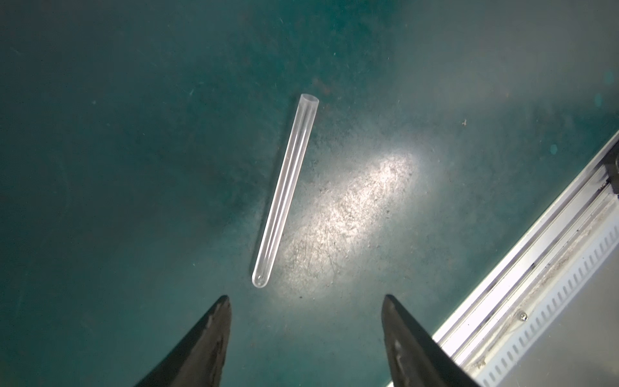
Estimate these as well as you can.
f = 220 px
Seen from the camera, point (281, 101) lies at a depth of 0.176 meters.
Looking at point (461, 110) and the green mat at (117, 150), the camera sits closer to the green mat at (117, 150).
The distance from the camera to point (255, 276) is 0.187 meters.
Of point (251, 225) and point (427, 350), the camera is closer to point (427, 350).
